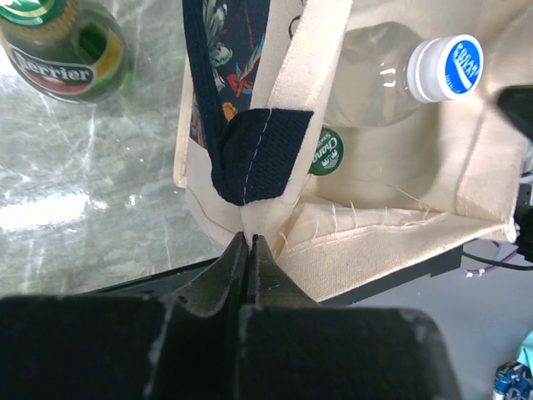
Can you estimate how wide the blue-and-white cap actually is? ~36 mm
Please report the distance between the lens and the blue-and-white cap. ~151 mm
camera to the Pocari Sweat bottle @ (x=393, y=71) distance pls ~172 mm
